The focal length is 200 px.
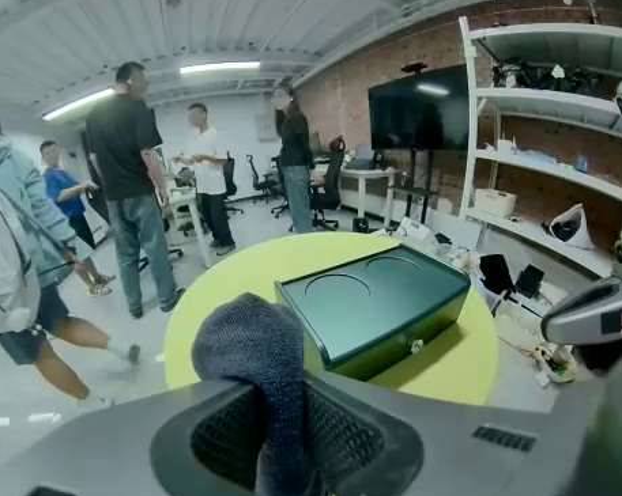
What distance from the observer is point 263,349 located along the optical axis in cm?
8.0

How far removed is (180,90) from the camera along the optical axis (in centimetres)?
344.8

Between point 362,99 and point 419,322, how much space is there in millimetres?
3657

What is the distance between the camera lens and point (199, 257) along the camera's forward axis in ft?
7.678

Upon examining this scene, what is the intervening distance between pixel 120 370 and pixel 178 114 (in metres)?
5.316

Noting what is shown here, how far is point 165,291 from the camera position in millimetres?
1333

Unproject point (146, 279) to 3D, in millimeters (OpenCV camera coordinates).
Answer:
(-1823, 316, 1858)

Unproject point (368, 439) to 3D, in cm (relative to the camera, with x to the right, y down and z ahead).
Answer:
(2.4, 7.0, 5.8)

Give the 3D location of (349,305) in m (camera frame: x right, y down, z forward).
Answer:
(0.047, 0.068, 0.245)

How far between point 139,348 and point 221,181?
1.946m

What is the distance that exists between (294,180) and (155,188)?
116.2 cm

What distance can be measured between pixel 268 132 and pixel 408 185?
172.26 inches

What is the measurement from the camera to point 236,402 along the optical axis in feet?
0.216

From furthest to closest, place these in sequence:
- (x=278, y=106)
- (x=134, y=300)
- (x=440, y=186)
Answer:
(x=440, y=186)
(x=278, y=106)
(x=134, y=300)

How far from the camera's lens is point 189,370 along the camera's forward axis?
230mm

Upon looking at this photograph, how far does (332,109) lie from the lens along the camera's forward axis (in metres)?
3.535

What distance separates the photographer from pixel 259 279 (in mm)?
454

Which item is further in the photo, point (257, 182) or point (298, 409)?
point (257, 182)

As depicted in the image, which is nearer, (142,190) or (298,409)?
(298,409)

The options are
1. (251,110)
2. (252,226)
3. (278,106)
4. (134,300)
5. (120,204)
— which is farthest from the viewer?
(251,110)

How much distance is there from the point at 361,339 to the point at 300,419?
130mm

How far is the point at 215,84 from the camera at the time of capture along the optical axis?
3800 millimetres

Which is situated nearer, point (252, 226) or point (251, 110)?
point (252, 226)
